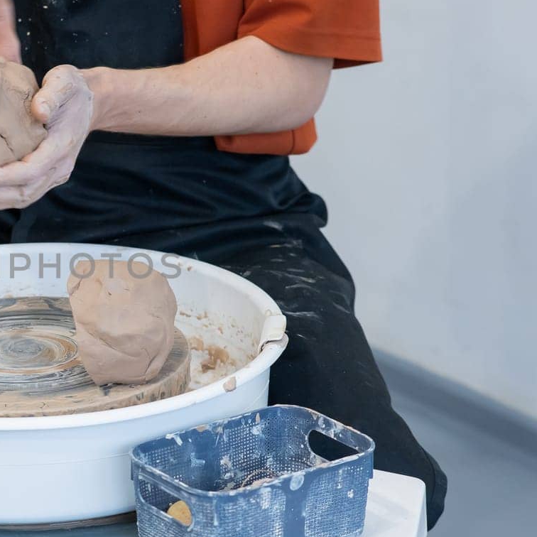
> Say the depth of the surface at (x=305, y=305). Use m.
1.74
> Along the viewing direction, how far away is the blue plastic basket? Use m.
1.45
> The surface at (x=517, y=355) closer than 3 metres to the lens? Write 1 for yes and 0 for no.
1
> From where this photo was taken, how far away is the surface at (x=13, y=101)? Use m.
1.59
> Can you tell how far the surface at (x=461, y=405) is from the camera? Use m.
2.55
> Estimate, in the real 3D scene, the distance from the surface at (x=517, y=355) to the blue plastic basket at pixel (x=251, y=491). Use m.
1.12
